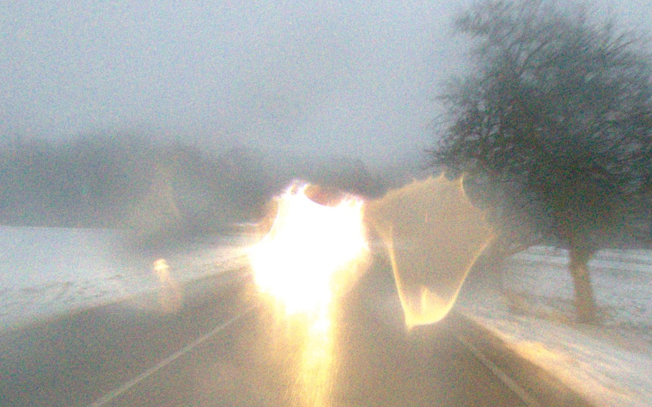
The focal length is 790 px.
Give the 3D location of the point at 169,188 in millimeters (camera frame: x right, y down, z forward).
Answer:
(-5333, -476, 27445)

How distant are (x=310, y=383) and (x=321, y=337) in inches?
150

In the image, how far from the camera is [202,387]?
27.0 feet

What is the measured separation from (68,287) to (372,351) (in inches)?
681

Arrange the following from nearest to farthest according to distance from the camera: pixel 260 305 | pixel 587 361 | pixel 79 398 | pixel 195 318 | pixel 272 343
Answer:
1. pixel 79 398
2. pixel 587 361
3. pixel 272 343
4. pixel 195 318
5. pixel 260 305

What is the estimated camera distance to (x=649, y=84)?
17.7 meters

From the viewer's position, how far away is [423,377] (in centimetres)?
864

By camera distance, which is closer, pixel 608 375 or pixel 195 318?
pixel 608 375

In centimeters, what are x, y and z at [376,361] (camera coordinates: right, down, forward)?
(62, 185, 969)

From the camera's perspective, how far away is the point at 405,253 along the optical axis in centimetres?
2737

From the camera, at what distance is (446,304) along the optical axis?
17.6m

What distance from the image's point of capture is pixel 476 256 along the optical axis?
94.2 ft

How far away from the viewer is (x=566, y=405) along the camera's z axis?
7198 mm

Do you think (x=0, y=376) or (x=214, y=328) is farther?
(x=214, y=328)

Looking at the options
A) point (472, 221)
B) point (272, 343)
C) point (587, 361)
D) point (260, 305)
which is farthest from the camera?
point (472, 221)

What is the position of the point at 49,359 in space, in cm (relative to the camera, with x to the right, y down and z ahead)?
(-352, 190, 1025)

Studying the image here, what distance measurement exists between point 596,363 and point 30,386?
6516 millimetres

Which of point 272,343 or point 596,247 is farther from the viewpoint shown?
point 596,247

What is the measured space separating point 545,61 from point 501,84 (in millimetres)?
1234

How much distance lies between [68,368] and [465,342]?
543 cm

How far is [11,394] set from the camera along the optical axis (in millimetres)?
7946

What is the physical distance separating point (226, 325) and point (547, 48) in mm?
11444

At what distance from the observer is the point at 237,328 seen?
43.6ft
